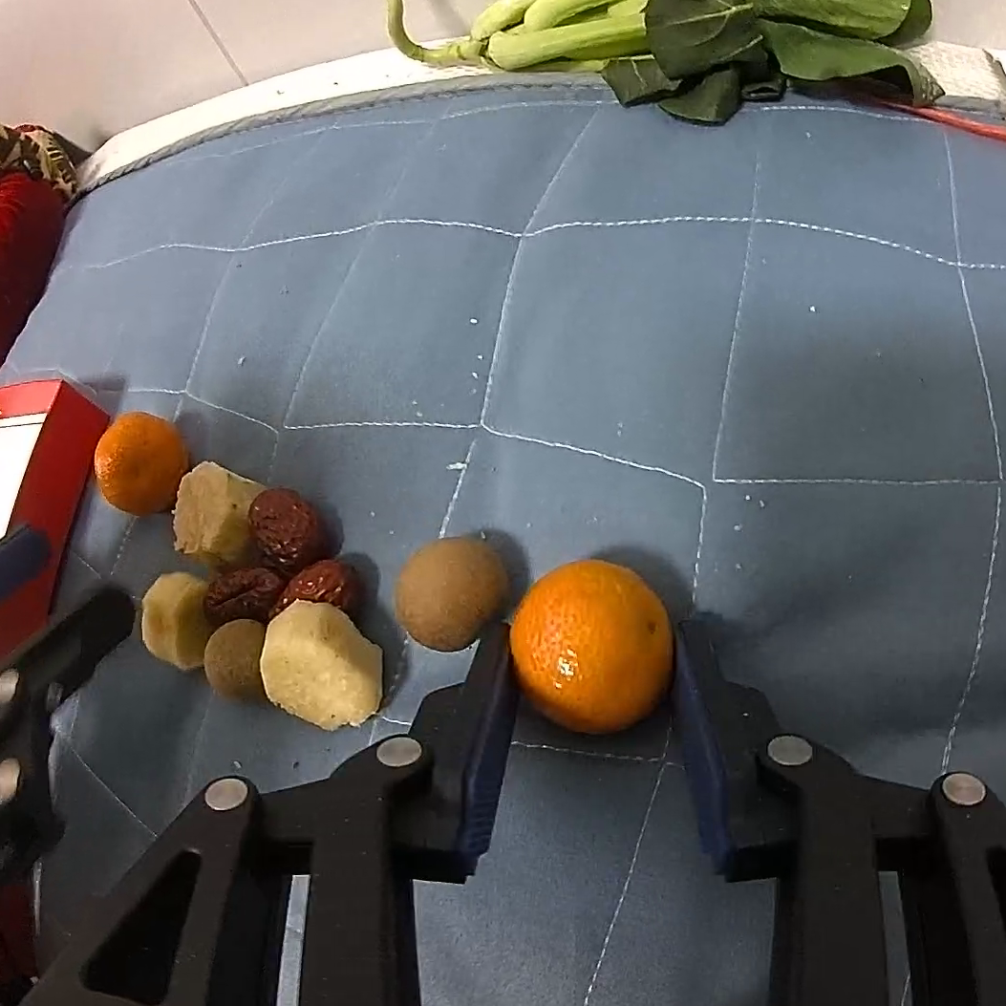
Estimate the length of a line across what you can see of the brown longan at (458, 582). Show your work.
Physical size ≈ 2.7 cm
Edge pixels: (406, 632), (495, 548)
Size in the image = √((495 - 406)² + (632 - 548)²) = 122 px
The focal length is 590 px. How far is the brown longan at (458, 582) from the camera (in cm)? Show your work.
Distance = focal length · physical size / size in the image = 590 · 2.7 / 122 = 13.1 cm
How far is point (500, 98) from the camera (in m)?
0.198
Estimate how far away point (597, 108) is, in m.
0.185
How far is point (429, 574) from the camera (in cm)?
12.0
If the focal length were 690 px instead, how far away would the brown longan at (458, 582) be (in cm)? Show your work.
Distance = focal length · physical size / size in the image = 690 · 2.7 / 122 = 15.3 cm
